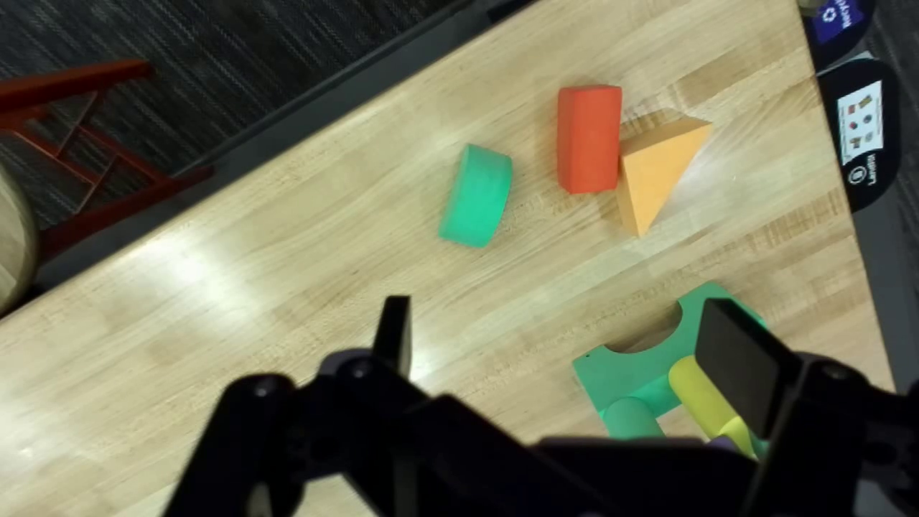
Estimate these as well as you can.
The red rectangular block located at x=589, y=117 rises 42mm from the work surface.
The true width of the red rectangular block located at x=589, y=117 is 45mm.
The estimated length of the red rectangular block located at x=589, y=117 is 76mm.
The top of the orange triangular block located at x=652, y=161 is 41mm above the work surface.
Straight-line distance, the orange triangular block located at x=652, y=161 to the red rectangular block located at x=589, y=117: 63mm.
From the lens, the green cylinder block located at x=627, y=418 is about 416mm away.
